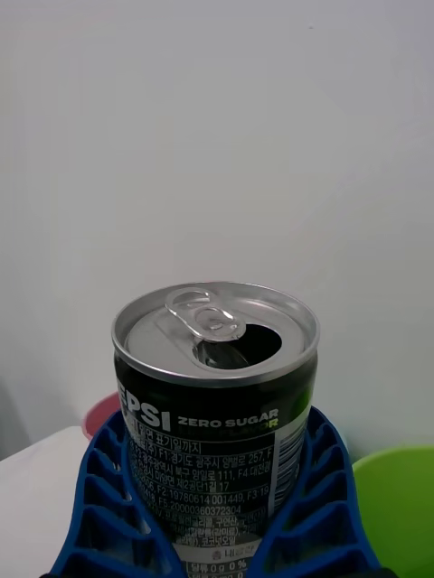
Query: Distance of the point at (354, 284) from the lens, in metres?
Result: approximately 0.333 m
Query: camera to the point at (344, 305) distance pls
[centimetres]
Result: approximately 34.5 cm
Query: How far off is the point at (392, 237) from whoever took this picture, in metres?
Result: approximately 0.301 m
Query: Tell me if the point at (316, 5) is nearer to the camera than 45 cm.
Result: yes
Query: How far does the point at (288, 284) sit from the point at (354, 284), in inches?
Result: approximately 2.8 in
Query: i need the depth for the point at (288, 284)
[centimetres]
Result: approximately 38.0 cm
